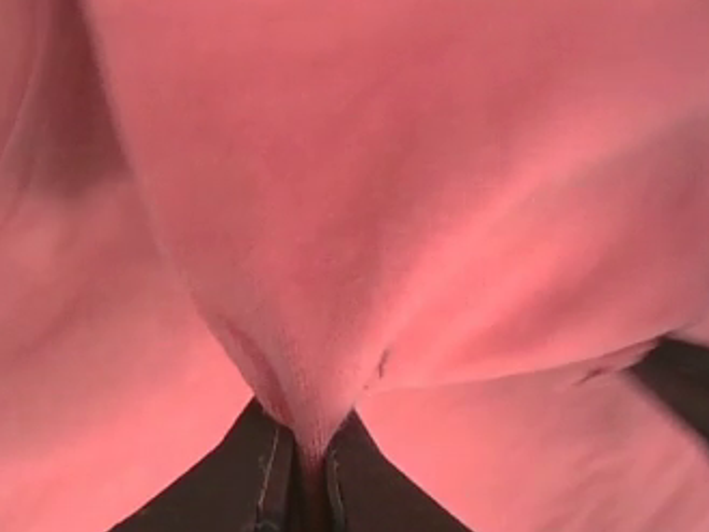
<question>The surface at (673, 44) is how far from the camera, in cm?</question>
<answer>21.3 cm</answer>
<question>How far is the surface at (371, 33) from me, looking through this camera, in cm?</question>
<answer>18.3 cm</answer>
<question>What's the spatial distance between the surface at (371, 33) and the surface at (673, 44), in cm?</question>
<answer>8.1 cm</answer>
